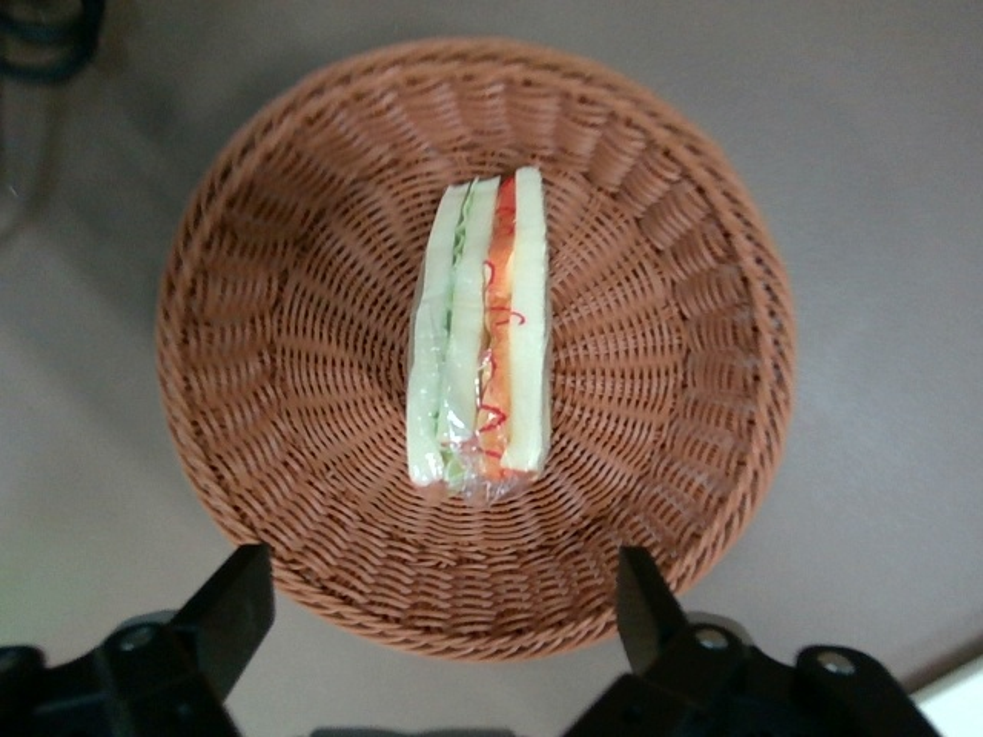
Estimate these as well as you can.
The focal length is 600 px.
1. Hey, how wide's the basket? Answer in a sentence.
I'd say 28.8 centimeters.
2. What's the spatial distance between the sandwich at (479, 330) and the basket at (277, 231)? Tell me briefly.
12.5 centimeters or so.
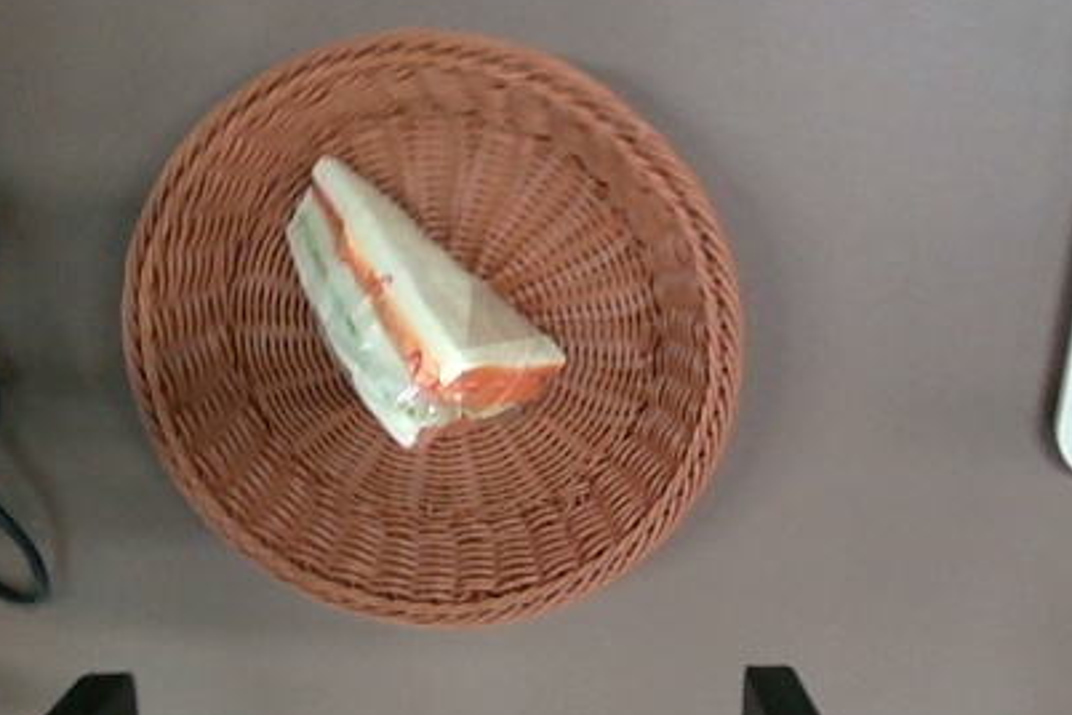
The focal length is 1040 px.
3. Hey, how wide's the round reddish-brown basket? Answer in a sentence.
I'd say 29.1 centimeters.
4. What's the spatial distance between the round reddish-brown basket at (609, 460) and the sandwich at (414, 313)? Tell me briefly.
15.8 centimeters or so.
